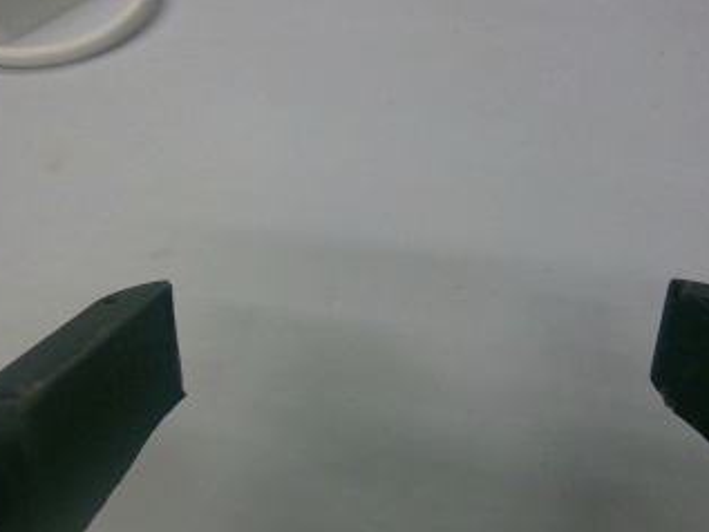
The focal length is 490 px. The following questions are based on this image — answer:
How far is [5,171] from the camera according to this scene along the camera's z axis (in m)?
0.169

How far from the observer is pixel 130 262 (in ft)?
0.480

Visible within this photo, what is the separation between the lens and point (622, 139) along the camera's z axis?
6.27 inches

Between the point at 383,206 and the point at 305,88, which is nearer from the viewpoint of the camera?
the point at 383,206

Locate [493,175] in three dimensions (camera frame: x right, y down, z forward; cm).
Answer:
(4.5, -2.9, 15.5)

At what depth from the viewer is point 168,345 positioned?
0.086m

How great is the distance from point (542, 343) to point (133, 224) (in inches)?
4.96

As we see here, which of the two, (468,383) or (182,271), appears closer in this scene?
(468,383)

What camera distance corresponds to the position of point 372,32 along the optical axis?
19.6cm

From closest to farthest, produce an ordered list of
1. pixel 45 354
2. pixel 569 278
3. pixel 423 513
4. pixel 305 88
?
pixel 45 354
pixel 423 513
pixel 569 278
pixel 305 88

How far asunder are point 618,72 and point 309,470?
0.172m

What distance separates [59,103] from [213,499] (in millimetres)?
157

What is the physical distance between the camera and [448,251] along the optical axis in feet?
0.464

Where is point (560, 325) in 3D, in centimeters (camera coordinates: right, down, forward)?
(5.5, 1.6, 12.8)

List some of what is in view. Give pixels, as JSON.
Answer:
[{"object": "cable", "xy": [36, 57]}]

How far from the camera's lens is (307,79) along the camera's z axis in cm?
18.3

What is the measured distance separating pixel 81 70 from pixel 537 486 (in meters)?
0.215

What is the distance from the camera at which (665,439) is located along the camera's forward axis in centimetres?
11.1
